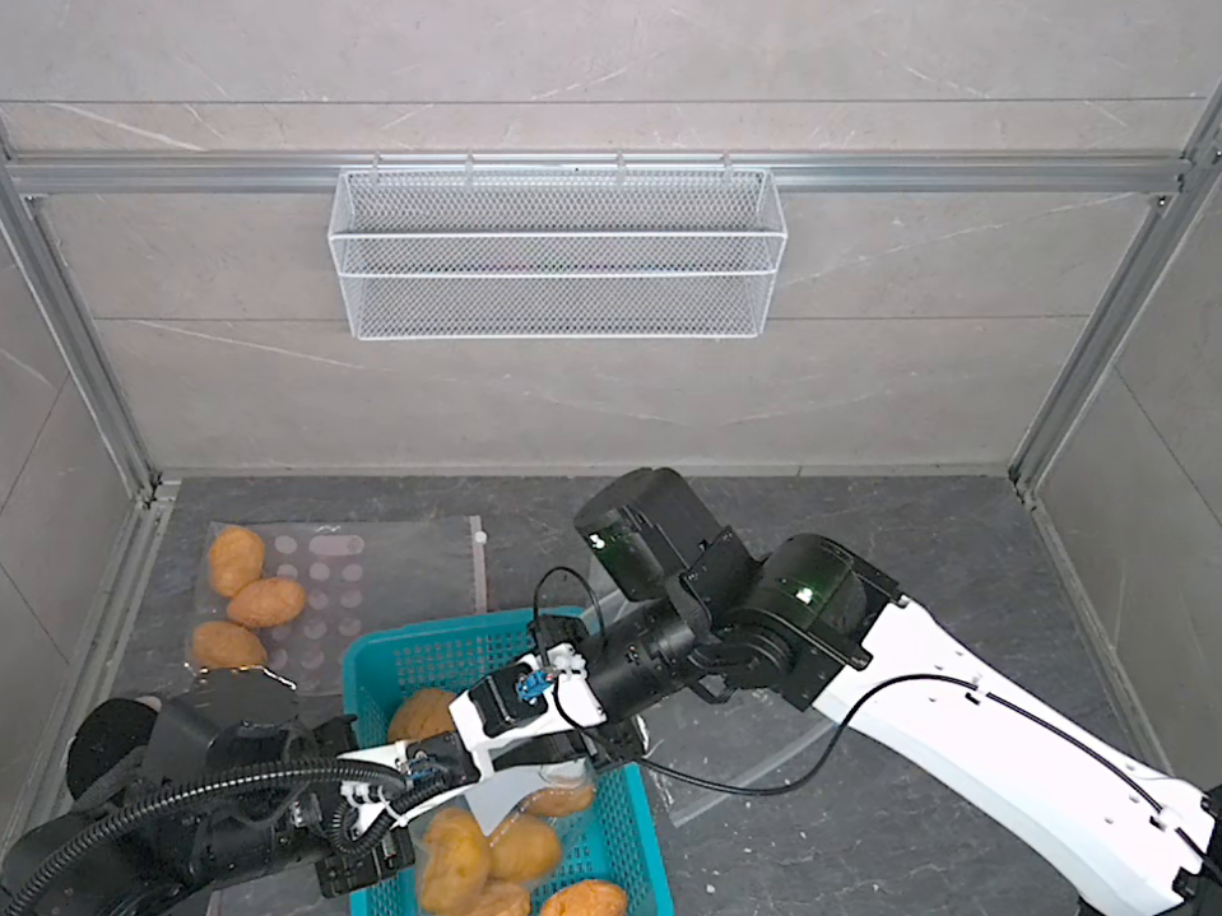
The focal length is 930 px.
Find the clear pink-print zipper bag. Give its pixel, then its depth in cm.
(282, 601), 104.5 cm
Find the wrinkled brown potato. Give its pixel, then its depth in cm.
(237, 552), 108.5 cm
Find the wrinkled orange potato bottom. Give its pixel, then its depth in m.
(582, 914), 0.809 m
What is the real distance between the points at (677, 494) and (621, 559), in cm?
4.8
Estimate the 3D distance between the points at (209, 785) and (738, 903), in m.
0.631
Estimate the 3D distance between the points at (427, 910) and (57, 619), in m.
0.572
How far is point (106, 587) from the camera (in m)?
1.184
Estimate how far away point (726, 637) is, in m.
0.491
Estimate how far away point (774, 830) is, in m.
0.927
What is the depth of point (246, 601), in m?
1.051
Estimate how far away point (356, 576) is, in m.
1.133
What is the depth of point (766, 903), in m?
0.879
